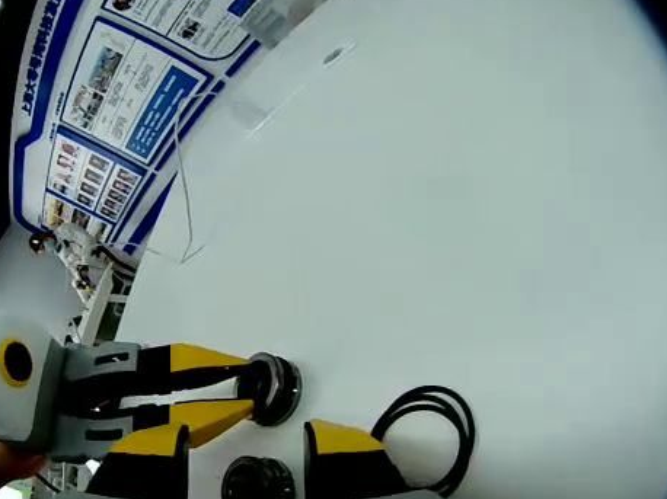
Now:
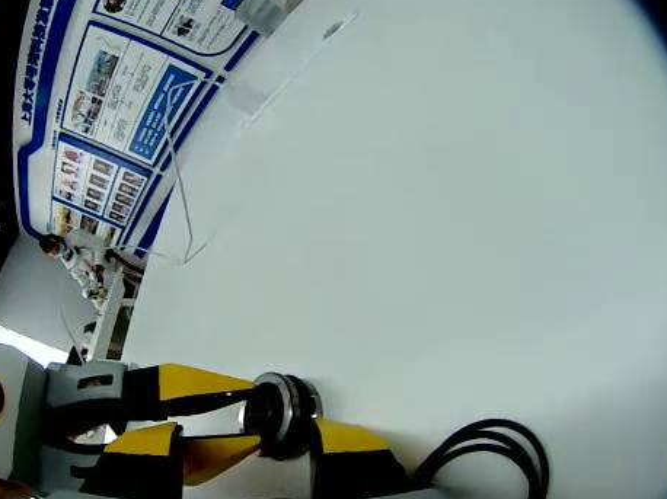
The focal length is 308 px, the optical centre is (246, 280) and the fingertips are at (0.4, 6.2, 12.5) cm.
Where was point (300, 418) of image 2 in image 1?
[284, 390]
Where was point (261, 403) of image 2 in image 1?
[253, 377]
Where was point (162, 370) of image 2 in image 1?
[173, 348]
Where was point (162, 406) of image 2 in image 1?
[172, 378]
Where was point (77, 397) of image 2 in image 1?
[95, 372]
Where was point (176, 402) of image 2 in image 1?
[184, 373]
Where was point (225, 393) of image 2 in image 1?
[224, 367]
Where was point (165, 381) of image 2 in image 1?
[175, 357]
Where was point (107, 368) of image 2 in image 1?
[121, 348]
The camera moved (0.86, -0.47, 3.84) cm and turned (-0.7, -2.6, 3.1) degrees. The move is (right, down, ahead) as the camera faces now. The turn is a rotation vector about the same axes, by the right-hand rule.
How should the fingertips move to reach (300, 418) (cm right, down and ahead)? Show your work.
In image 1: (284, 390)
Lens distortion: too large to triangulate
Estimated depth: about 12.4 cm
Right of the camera: about 2.4 cm
Down from the camera: about 6.1 cm
Offset = (right, down, depth) - fingertips = (2.4, 6.1, 12.4) - (0.4, 6.2, 12.5) = (2.0, -0.1, -0.1) cm
Would closing now pinch that exact spot? yes
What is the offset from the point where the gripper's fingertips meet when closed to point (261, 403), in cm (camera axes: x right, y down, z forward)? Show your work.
In image 1: (253, 377)
Lens distortion: too large to triangulate
Estimated depth: about 13.7 cm
Right of the camera: about 0.7 cm
Down from the camera: about 5.8 cm
Offset = (right, down, depth) - fingertips = (0.7, 5.8, 13.7) - (0.4, 6.2, 12.5) = (0.3, -0.4, 1.2) cm
Would closing now pinch that exact spot? maybe
